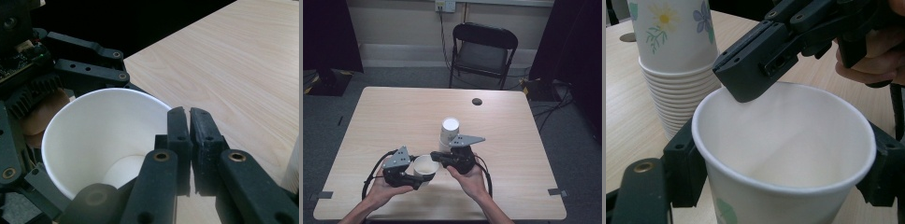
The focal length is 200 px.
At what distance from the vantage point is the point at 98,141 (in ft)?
0.399

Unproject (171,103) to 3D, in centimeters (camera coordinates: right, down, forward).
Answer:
(3.5, -1.4, 31.9)

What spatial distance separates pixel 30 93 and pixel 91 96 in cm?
6.0

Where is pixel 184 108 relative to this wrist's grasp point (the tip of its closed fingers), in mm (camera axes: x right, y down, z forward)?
(34, -15, 192)

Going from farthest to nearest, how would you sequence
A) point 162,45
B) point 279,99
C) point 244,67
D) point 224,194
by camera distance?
1. point 162,45
2. point 244,67
3. point 279,99
4. point 224,194

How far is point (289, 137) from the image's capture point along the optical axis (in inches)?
8.63

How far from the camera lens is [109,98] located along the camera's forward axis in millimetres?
109

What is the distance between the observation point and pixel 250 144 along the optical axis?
0.751 feet

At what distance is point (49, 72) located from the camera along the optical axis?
0.141m

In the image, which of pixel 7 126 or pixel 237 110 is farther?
pixel 237 110

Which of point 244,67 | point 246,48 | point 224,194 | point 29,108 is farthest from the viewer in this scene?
point 246,48

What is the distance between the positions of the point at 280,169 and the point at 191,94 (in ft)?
0.532

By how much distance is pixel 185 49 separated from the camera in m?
0.412

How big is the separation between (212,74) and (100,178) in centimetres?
26.9

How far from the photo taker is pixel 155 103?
4.17 inches

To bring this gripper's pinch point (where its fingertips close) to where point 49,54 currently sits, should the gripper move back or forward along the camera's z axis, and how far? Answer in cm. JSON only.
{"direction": "forward", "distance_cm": 2.6}

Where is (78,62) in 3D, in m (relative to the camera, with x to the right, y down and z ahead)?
(-0.053, -0.037, 0.156)

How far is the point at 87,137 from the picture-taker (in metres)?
0.111

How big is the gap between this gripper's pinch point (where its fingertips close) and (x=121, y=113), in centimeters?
3.8

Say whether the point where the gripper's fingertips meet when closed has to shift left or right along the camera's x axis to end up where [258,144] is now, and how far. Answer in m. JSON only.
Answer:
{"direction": "right", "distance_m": 0.108}

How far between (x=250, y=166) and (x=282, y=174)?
17.4cm

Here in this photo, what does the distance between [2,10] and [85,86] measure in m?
0.058

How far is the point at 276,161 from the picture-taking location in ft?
0.677

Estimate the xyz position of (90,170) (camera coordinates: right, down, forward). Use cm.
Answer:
(-3.2, 3.2, 11.4)

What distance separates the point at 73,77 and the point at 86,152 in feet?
0.187

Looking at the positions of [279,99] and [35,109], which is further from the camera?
[279,99]

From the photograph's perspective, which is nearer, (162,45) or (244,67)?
(244,67)
